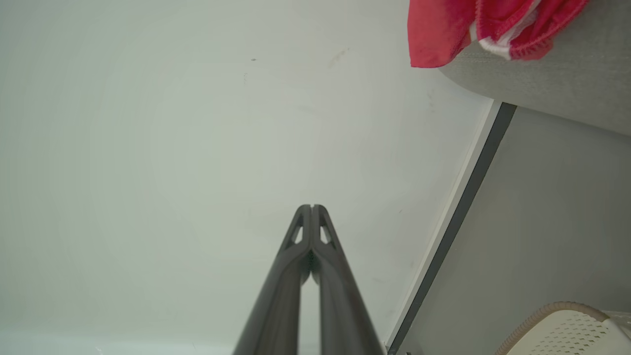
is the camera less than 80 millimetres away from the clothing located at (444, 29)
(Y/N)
N
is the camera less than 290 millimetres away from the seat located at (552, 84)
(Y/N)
Y
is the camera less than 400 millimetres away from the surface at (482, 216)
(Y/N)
N
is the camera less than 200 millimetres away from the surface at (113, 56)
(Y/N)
N
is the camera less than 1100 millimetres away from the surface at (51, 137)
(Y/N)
Y
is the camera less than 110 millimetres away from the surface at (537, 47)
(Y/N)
N
